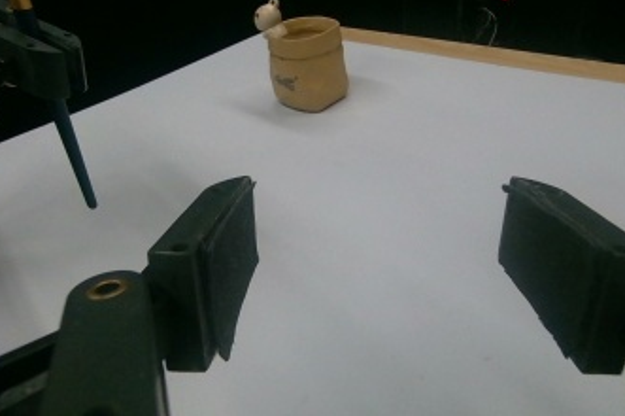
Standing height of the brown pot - 75 mm.
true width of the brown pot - 71 mm.
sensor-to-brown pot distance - 395 mm.
